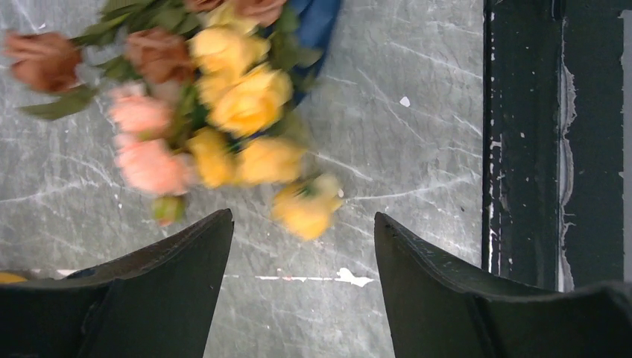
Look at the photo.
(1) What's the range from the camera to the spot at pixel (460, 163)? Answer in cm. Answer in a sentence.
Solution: It's 30.4 centimetres away.
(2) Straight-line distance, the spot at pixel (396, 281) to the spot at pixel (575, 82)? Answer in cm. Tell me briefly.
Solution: Estimated: 30.6 centimetres.
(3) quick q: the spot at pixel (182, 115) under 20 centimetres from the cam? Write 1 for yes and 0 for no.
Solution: 0
